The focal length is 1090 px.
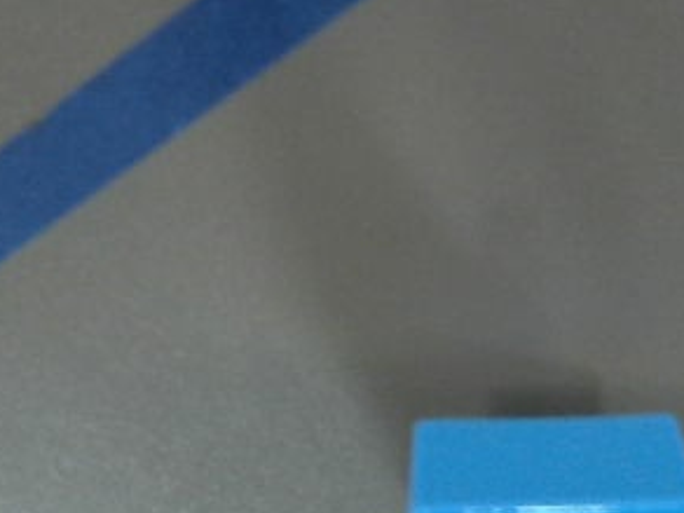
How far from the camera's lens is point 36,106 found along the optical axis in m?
0.130

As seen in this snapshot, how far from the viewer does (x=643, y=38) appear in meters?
0.122

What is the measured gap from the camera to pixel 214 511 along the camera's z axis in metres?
0.151

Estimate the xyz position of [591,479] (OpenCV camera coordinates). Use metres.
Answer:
(0.028, 0.025, 0.120)

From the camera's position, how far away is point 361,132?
12.9 centimetres

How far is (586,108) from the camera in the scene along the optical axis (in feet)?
0.411

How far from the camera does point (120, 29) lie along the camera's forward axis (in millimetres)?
126

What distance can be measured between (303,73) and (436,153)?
0.018m

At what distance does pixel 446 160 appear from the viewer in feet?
0.423

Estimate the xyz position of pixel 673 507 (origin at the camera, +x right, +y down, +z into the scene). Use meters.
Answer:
(0.036, 0.028, 0.116)

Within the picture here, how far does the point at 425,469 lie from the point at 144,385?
41 millimetres

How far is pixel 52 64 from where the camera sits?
0.128 metres

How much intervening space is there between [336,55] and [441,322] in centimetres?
3.6

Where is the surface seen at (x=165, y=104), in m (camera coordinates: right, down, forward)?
(-0.020, -0.017, 0.130)

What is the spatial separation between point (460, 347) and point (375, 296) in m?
0.013

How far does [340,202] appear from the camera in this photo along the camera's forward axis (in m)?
0.132

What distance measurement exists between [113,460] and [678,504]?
0.247ft

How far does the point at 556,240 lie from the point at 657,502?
3.4 centimetres
